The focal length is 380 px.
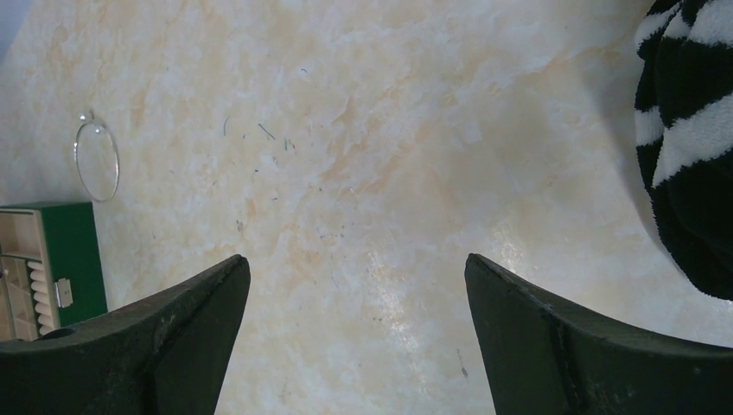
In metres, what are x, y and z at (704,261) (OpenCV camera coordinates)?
(0.164, 0.025, 0.179)

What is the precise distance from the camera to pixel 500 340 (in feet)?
0.364

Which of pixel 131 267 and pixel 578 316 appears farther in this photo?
pixel 131 267

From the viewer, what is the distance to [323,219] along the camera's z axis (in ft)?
1.057

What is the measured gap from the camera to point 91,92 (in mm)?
483

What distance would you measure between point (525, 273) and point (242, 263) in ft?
0.610

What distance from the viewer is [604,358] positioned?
0.063 metres

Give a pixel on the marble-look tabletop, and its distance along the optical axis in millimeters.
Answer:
(372, 173), 293 millimeters

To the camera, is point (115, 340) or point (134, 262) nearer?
point (115, 340)

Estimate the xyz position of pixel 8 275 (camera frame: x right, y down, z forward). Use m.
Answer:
(-0.539, 0.098, 0.556)

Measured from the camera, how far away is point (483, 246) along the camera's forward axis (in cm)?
25.7

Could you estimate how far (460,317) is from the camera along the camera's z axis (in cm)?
27.2

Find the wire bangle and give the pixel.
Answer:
[78,160]

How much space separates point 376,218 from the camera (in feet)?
0.972

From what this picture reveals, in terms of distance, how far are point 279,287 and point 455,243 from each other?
0.594 feet

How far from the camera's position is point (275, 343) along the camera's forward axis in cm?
37.3

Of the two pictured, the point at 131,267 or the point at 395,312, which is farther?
the point at 131,267

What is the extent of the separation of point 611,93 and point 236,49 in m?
0.307

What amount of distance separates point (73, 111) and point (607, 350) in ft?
2.149
